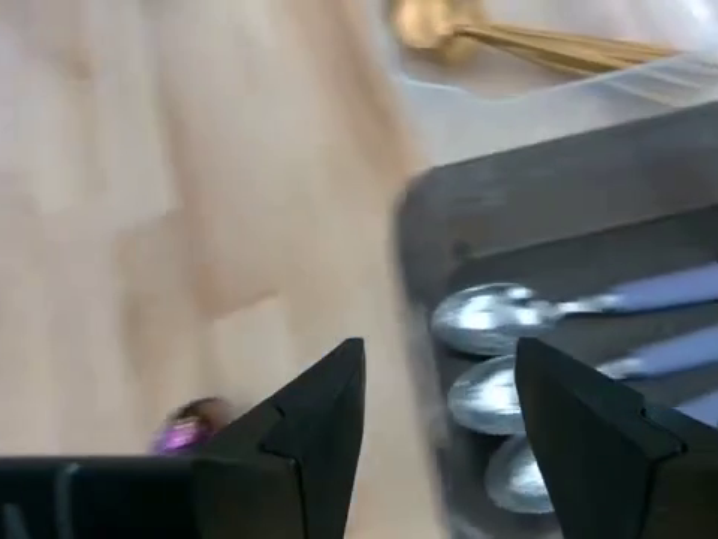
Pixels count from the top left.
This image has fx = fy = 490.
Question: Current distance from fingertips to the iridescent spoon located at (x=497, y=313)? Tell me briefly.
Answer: About 12.6 cm.

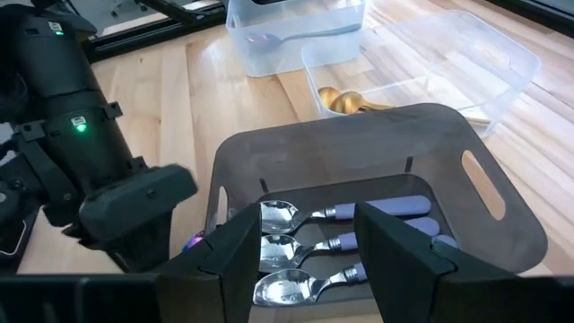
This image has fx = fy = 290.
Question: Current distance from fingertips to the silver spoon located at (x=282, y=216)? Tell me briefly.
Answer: About 16.3 cm.

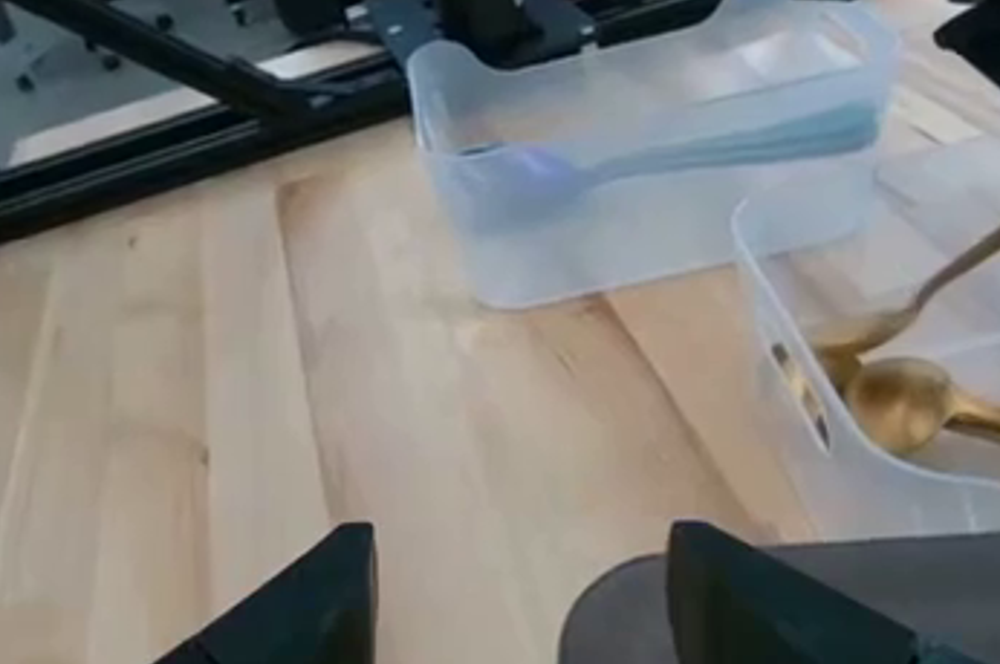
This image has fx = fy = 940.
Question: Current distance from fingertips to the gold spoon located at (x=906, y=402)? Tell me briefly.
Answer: About 24.2 cm.

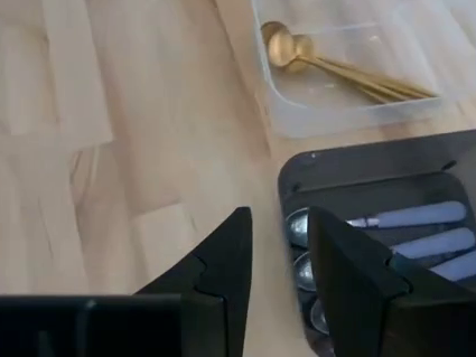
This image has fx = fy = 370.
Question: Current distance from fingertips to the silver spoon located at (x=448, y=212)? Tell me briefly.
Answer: About 27.9 cm.

